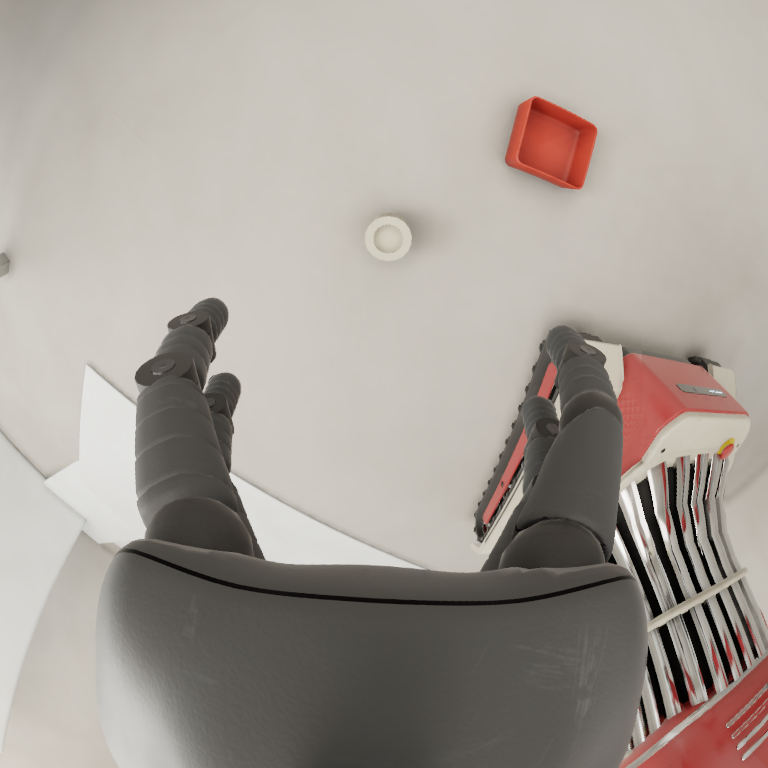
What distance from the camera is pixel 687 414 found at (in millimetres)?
288

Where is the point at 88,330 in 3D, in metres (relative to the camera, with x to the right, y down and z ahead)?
(-0.634, -0.115, 0.499)

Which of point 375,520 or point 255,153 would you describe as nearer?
point 255,153

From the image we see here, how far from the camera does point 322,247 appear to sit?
42.8 cm

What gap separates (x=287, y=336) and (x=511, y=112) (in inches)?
18.63

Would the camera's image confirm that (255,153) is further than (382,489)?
No

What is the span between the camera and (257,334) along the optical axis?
0.507 m

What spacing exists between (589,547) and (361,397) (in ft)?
1.760

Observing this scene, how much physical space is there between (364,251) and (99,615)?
46.0 cm

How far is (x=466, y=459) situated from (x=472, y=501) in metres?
0.158

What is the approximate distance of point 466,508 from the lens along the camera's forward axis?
29.73 inches

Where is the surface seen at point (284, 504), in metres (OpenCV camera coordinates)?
(-0.248, 0.300, 0.757)

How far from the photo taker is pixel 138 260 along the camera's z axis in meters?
0.426

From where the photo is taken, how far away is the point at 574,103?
0.282m

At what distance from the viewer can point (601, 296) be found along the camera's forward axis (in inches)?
17.51

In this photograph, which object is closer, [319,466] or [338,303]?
[338,303]

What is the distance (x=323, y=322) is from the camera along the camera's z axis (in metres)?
0.494

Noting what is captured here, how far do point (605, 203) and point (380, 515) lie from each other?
80.2 cm

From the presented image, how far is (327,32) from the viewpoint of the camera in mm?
247

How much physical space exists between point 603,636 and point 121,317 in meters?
0.721

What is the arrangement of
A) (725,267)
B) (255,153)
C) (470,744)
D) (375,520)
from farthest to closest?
(375,520) → (725,267) → (255,153) → (470,744)

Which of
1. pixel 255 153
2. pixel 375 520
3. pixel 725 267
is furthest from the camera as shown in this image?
pixel 375 520

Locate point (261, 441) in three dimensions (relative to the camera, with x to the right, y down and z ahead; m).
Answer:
(-0.254, 0.119, 0.644)
